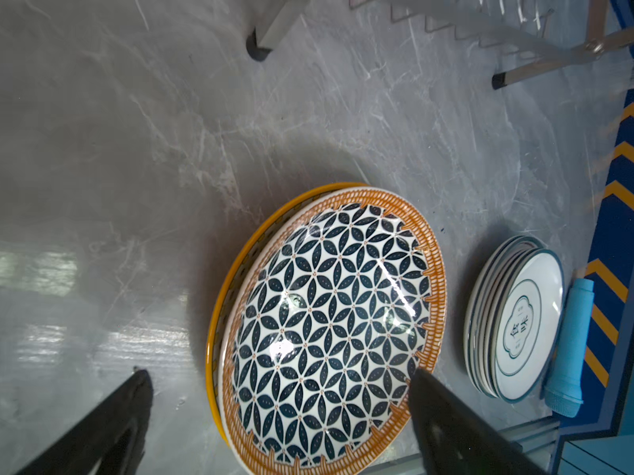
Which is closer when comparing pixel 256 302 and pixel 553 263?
pixel 256 302

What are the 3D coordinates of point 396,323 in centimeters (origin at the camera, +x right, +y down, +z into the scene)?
(7.1, 7.5, 26.2)

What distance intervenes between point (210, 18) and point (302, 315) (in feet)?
0.65

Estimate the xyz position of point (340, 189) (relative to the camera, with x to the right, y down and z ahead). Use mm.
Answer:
(14, -31, 186)

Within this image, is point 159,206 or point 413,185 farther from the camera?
point 413,185

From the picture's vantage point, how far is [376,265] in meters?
0.24

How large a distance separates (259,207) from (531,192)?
1.423 ft

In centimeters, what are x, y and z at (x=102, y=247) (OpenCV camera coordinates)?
(-12.2, 0.5, 13.6)

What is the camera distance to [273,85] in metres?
0.18

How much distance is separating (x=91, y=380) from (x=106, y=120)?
0.14 meters

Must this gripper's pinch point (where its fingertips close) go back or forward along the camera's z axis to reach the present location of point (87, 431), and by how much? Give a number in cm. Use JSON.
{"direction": "back", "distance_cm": 3.6}

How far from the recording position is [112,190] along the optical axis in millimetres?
136

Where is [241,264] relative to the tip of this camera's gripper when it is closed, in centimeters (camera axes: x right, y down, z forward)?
(-3.1, -3.5, 5.6)

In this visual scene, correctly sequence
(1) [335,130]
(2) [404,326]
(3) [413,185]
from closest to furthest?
(1) [335,130], (2) [404,326], (3) [413,185]

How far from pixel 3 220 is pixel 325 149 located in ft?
0.66

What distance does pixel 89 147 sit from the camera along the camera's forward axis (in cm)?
12.7

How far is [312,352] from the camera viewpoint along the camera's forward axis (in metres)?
0.22

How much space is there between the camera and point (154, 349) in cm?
15.9

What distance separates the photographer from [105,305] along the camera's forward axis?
0.461ft

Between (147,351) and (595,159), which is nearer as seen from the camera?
(147,351)

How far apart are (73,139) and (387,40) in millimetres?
247

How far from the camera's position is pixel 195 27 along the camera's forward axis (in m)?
0.15

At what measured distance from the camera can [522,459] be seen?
0.07 metres

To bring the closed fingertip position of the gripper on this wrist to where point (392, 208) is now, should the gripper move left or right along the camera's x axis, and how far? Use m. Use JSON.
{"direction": "right", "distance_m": 0.068}

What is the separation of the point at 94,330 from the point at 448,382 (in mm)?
397

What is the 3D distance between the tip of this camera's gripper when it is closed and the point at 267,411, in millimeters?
118

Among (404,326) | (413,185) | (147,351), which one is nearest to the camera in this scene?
(147,351)
